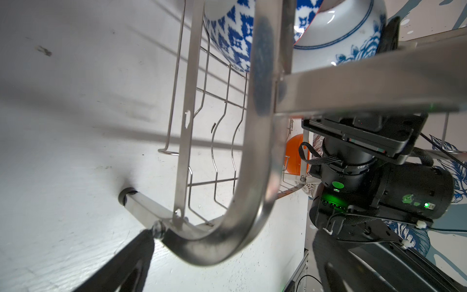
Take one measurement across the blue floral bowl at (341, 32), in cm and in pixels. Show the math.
Real size ~ 6.5 cm
Edge pixels: (299, 40), (386, 23)
Size in pixels = sqrt((386 - 299)**2 + (40 - 23)**2) = 89 px
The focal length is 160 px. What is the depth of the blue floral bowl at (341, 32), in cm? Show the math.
Depth = focal length * real size / size in pixels = 160 * 6.5 / 89 = 11.7 cm
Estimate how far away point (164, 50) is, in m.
0.175
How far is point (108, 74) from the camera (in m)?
0.138
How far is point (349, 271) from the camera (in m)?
0.066
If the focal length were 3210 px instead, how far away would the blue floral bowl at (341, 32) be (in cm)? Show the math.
Depth = focal length * real size / size in pixels = 3210 * 6.5 / 89 = 234.4 cm
